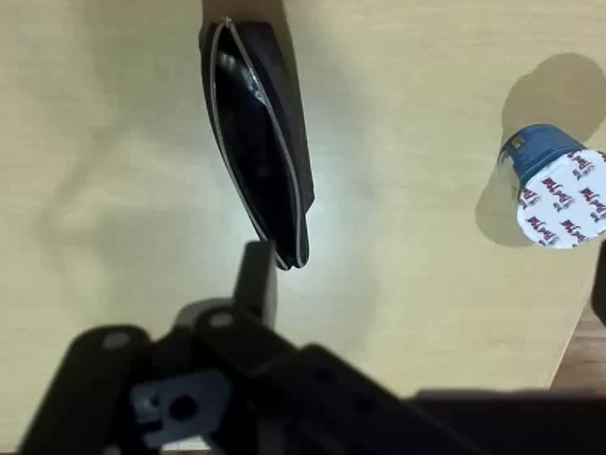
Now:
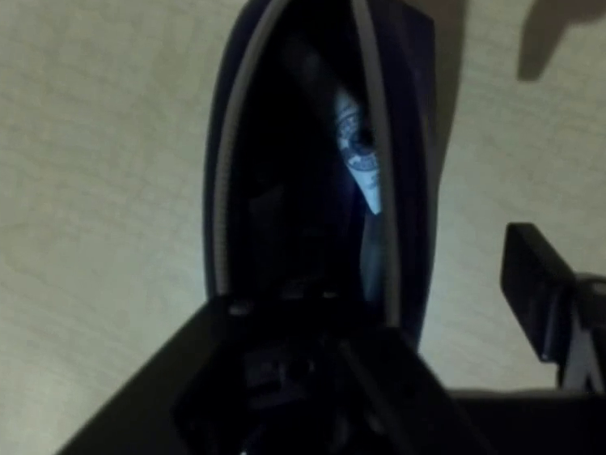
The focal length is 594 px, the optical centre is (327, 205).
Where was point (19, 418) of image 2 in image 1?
[139, 287]
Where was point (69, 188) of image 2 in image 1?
[132, 159]
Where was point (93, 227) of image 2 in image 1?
[149, 174]
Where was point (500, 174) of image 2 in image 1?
[328, 88]
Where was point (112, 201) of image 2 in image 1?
[155, 158]
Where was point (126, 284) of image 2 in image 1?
[174, 197]
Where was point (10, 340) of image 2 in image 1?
[123, 246]
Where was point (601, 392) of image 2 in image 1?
on the gripper
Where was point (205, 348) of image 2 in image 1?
on the gripper
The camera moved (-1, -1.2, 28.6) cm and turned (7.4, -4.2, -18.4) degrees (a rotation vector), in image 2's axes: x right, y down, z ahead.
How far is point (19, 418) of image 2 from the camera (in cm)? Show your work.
Match in image 1: (139, 287)
Lens distortion: small
Corrected for the turn = (139, 287) rotated by (-7.4, 4.2, 18.4) degrees = (154, 306)
Disparity in x = 154 − 19 = 135 px
Pixels from centre = 154 − 327 = -173 px
Depth = (focal length × move right − pixels from centre × move ahead) / disparity = (594 × (-1) − (-173) × 28.6) / 135 = (-594 − (-4947.8)) / 135 = 4353.8 / 135 = 32.3 cm
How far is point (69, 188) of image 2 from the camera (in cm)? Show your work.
Match in image 1: (132, 159)
Lens distortion: small
Corrected for the turn = (132, 159) rotated by (-7.4, 4.2, 18.4) degrees = (191, 184)
Disparity in x = 191 − 69 = 122 px
Pixels from centre = 191 − 327 = -136 px
Depth = (focal length × move right − pixels from centre × move ahead) / disparity = (594 × (-1) − (-136) × 28.6) / 122 = (-594 − (-3889.6)) / 122 = 3295.6 / 122 = 27.0 cm
